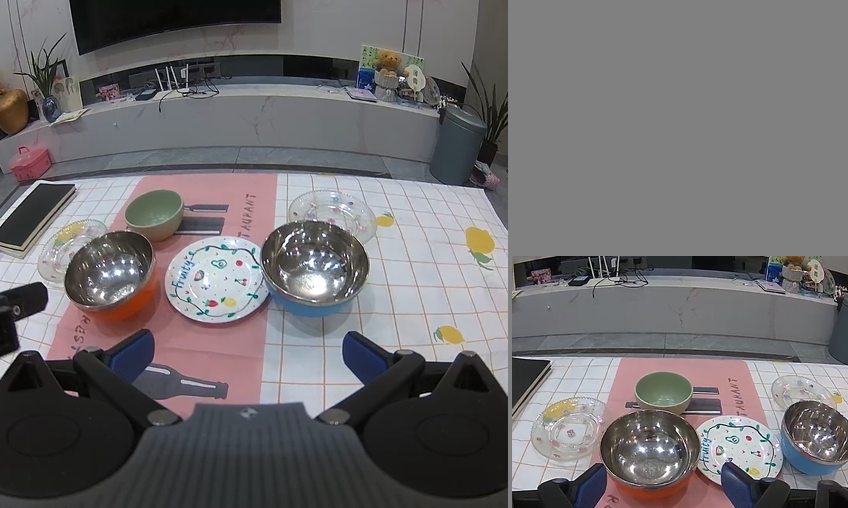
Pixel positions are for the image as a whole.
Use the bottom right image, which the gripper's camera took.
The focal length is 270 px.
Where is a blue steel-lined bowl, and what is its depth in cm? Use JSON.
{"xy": [818, 439], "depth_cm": 36.8}
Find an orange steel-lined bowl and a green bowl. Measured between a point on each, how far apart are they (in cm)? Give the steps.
Orange steel-lined bowl: at (649, 451), depth: about 36.0 cm
Green bowl: at (663, 392), depth: about 47.7 cm
Offset in the image plane: about 8.7 cm
Depth offset = 47.7 - 36.0 = 11.7 cm
Total distance = sqrt(offset in the image plane^2 + depth offset^2) = sqrt(8.7^2 + 11.7^2) = 14.6 cm
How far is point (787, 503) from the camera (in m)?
0.085
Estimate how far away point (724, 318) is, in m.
1.503
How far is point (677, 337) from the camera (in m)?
1.549
